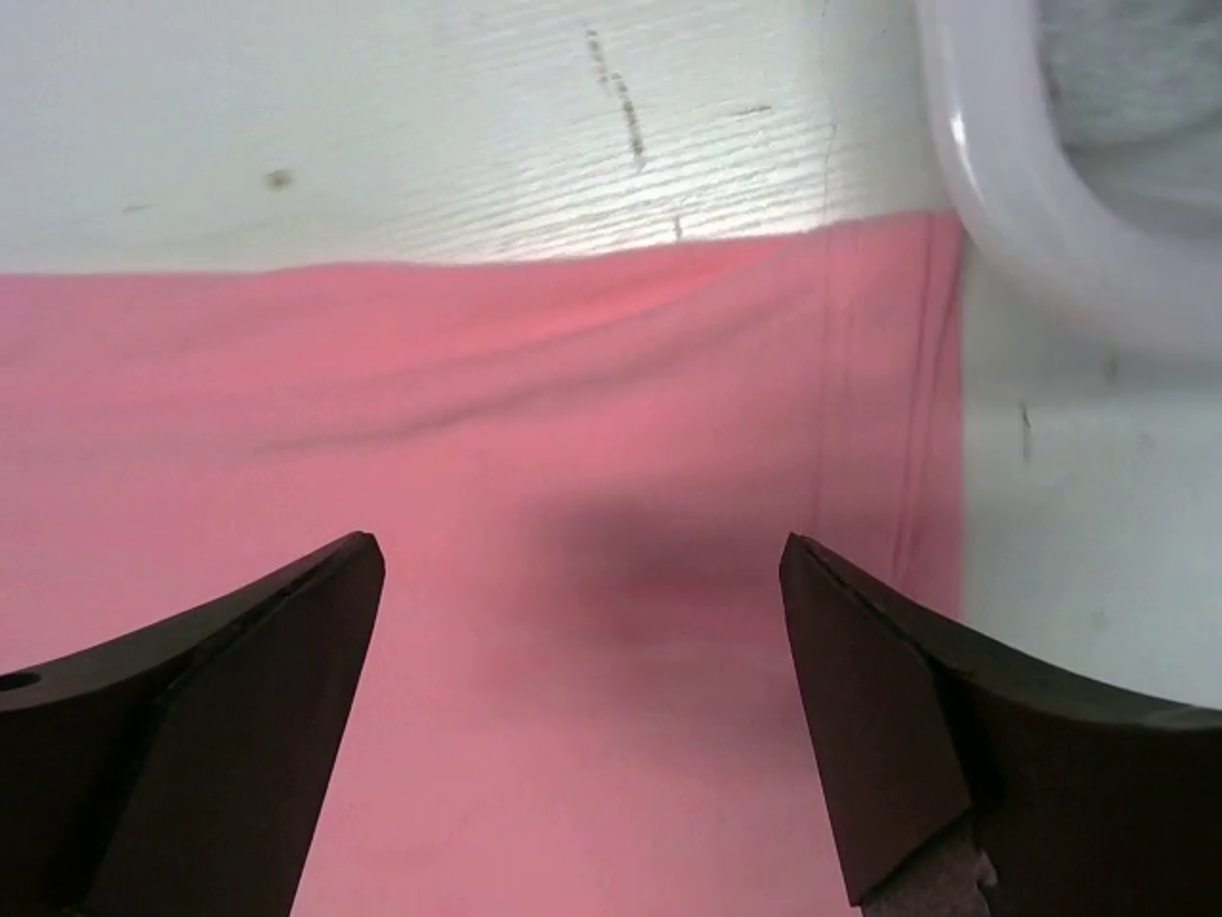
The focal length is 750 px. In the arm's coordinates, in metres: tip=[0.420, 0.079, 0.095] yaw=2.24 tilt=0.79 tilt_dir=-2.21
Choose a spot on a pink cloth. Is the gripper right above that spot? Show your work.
Pink cloth: pixel (583, 449)
Where the gripper would land: (653, 494)
Gap right in the picture ≈ -0.021 m
Gap up in the picture ≈ 0.012 m
Picture right, in the arm's axes = (cos(yaw), sin(yaw)) = (cos(2.24), sin(2.24)) = (-0.620, 0.784)
Picture up, in the arm's axes = (-sin(yaw), cos(yaw)) = (-0.784, -0.620)
Move = gap right · picture right + gap up · picture up = -0.021 · (-0.620, 0.784) + 0.012 · (-0.784, -0.620) = (0.004, -0.024) m
Target = tip + move = (0.420, 0.079) + (0.004, -0.024) = (0.424, 0.055) m
Distance to move = √(0.004² + (-0.024)²) = 0.024 m
Lined up (within 0.02 m)? 0.024 ≥ 0.02, so no
